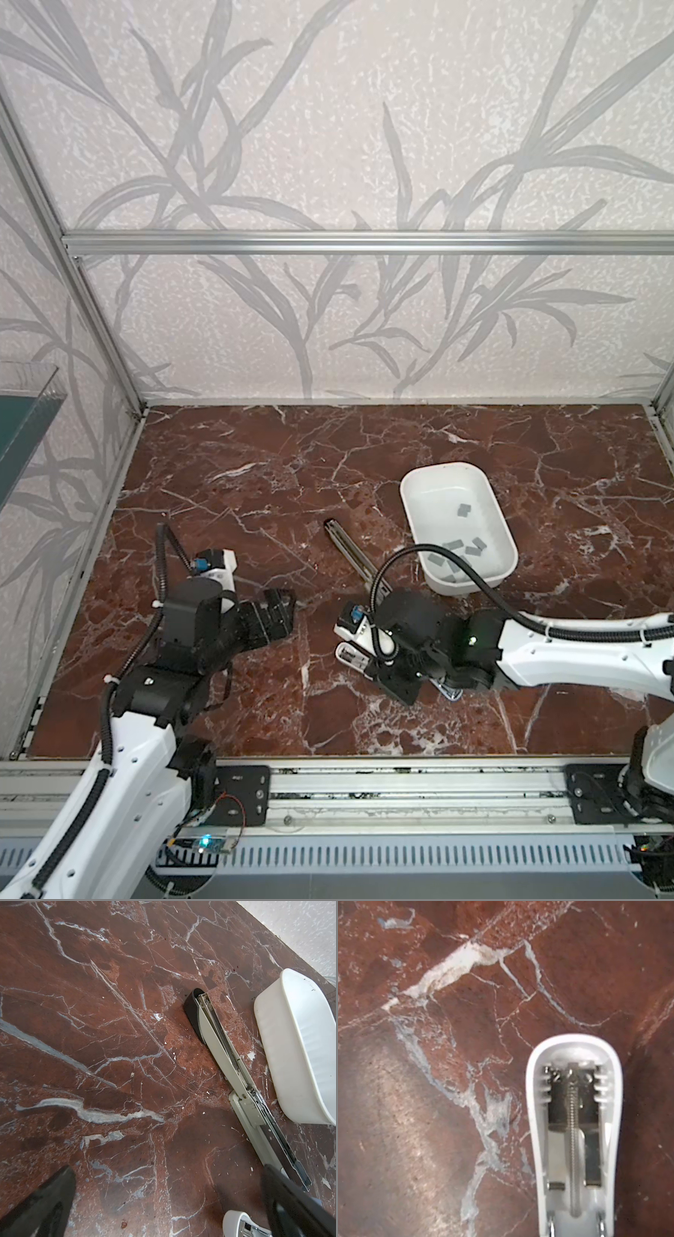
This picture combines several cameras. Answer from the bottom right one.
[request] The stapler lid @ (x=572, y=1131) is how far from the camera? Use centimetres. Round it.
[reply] about 12 centimeters
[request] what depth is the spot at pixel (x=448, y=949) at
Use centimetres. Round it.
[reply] about 16 centimeters
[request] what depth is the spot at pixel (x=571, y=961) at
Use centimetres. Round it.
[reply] about 15 centimeters
